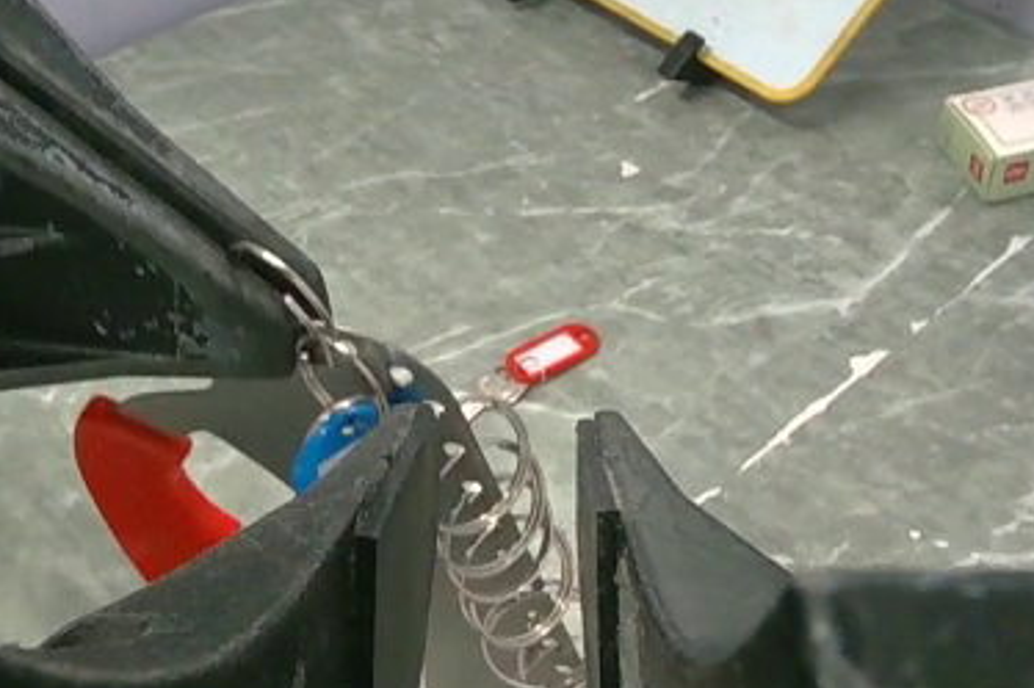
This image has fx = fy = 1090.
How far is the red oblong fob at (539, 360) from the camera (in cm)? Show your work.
Real size ≈ 4.6 cm
Edge pixels: (510, 375), (594, 333)
Apparent size = √((594 − 510)² + (375 − 333)²) = 94 px
Distance from the camera = focal length × real size ÷ apparent size = 1090 × 4.6 ÷ 94 = 53.3 cm
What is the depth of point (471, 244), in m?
0.571
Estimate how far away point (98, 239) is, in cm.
15.8
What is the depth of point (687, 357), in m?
0.511
